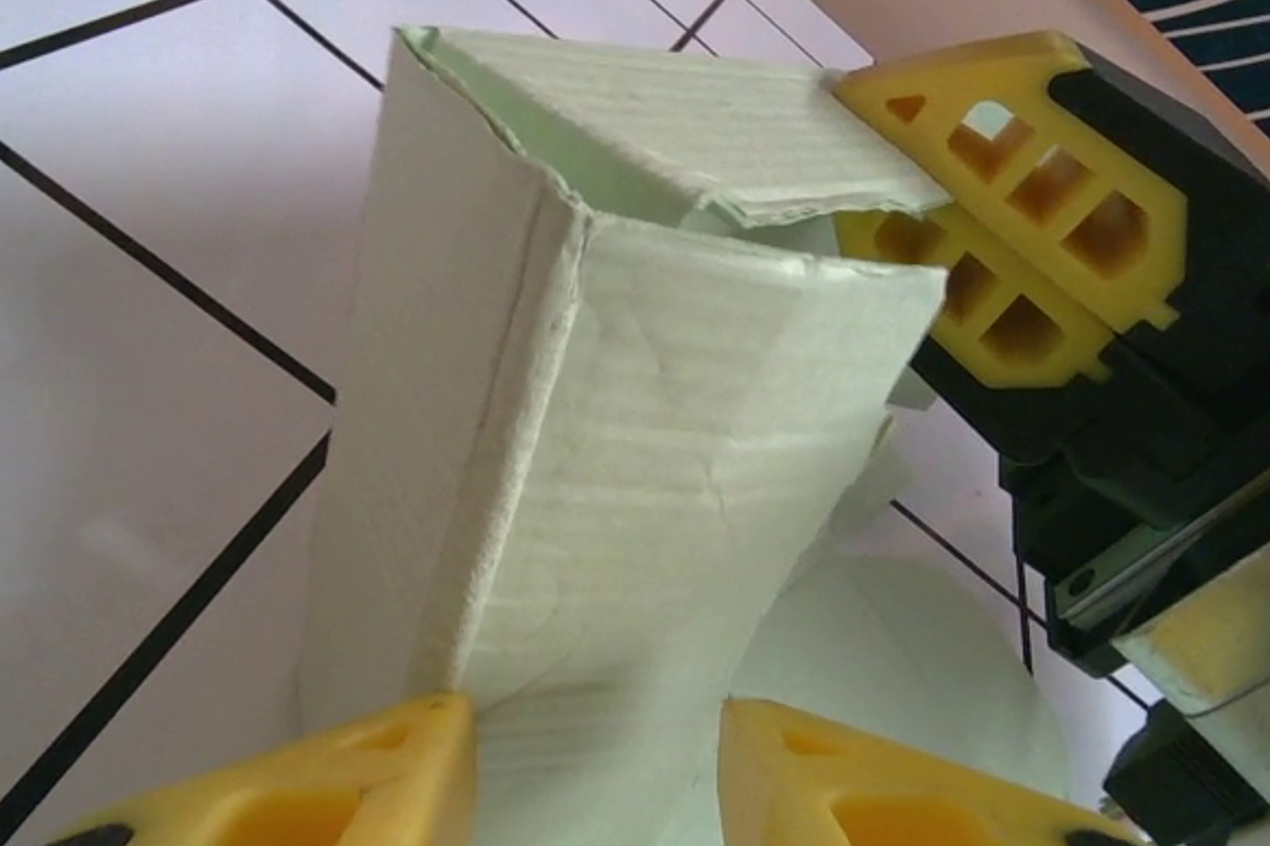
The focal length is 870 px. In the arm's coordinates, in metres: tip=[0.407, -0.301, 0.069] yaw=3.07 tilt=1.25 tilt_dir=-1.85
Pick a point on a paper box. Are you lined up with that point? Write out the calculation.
Paper box: at (632, 442)
Going straight down, the gripper lands at: (596, 739)
Error right in the picture ≈ -0.018 m, after correcting for the viewing angle (in raw pixels, the point is right of the landing spot)
Error up in the picture ≈ 0.010 m
Picture right, in the arm's axes = (cos(yaw), sin(yaw)) = (cos(3.07), sin(3.07)) = (-0.997, 0.072)
Picture up, in the arm's axes = (-sin(yaw), cos(yaw)) = (-0.072, -0.997)
Move = error right × picture right + error up × picture up = -0.018 × (-0.997, 0.072) + 0.010 × (-0.072, -0.997) = (0.017, -0.011) m
Target = tip + move = (0.407, -0.301) + (0.017, -0.011) = (0.424, -0.312) m
Length of the move = √(0.017² + (-0.011)²) = 0.02025 m
Lined up (within 0.02 m)? 0.02025 ≥ 0.02, so no
